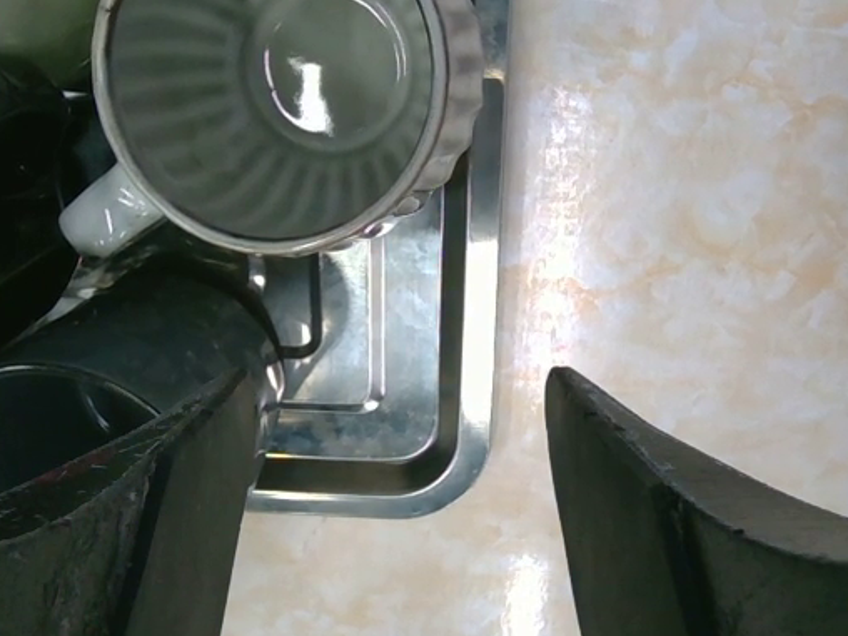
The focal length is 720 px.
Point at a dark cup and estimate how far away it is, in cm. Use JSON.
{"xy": [107, 369], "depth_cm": 19.0}
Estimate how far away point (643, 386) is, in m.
0.275
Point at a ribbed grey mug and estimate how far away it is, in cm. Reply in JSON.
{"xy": [287, 42], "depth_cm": 23.8}
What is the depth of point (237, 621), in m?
0.321
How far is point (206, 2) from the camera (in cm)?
21.8
